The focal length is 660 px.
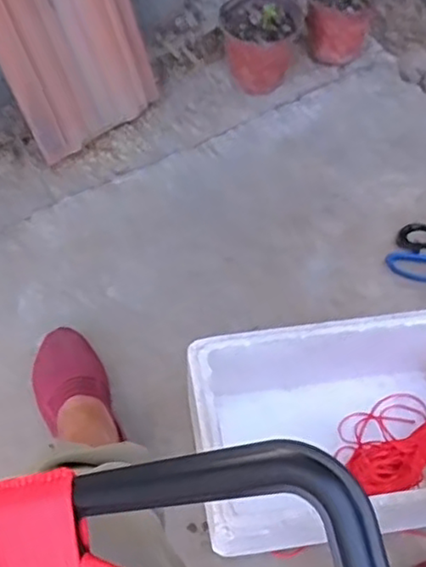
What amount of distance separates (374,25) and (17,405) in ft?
2.929

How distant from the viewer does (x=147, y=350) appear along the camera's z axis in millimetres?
873

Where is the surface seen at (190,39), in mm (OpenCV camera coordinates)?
(-36, -390, 1210)

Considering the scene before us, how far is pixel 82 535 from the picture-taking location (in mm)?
245

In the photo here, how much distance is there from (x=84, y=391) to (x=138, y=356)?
0.110 meters

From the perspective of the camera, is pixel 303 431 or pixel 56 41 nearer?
pixel 303 431

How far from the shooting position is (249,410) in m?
0.791

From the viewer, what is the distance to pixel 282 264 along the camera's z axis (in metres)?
0.968

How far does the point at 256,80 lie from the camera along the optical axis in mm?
1109

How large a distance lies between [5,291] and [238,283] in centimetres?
31.7

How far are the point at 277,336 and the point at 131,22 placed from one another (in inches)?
21.88

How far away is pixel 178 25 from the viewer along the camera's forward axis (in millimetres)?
1205

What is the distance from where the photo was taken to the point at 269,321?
3.004 ft

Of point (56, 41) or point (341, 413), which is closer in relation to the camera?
point (341, 413)

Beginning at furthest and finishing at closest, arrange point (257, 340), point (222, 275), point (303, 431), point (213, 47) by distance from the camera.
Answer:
point (213, 47) > point (222, 275) > point (303, 431) > point (257, 340)

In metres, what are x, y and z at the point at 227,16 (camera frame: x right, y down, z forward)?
(0.024, -0.389, 1.109)

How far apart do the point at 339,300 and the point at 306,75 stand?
41.4 centimetres

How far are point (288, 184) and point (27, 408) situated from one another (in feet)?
1.638

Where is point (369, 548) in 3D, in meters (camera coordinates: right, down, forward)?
(0.044, 0.074, 0.172)

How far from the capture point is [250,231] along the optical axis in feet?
3.236

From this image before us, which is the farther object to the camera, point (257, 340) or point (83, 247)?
point (83, 247)

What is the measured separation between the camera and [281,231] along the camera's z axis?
3.248 ft

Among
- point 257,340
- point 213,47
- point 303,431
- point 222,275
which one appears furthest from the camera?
point 213,47
